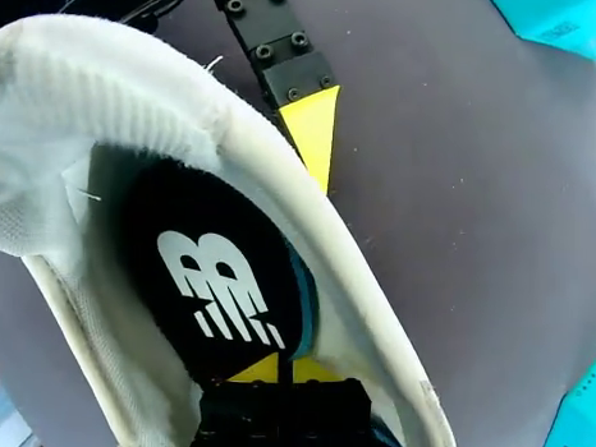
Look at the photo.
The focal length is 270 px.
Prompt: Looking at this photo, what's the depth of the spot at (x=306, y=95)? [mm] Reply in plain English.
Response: It's 75 millimetres away.

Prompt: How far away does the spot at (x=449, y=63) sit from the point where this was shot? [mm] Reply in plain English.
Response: I'd say 130 millimetres.

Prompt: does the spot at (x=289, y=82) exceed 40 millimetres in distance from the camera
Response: Yes

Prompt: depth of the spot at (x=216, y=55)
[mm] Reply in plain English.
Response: The depth is 124 millimetres.

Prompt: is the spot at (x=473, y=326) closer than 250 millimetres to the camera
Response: Yes

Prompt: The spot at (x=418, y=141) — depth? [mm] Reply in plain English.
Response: Estimated at 131 millimetres.

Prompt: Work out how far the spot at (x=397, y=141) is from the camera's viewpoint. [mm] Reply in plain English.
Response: Somewhere near 130 millimetres.

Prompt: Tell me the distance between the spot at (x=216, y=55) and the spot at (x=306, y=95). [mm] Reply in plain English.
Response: The distance is about 87 millimetres.

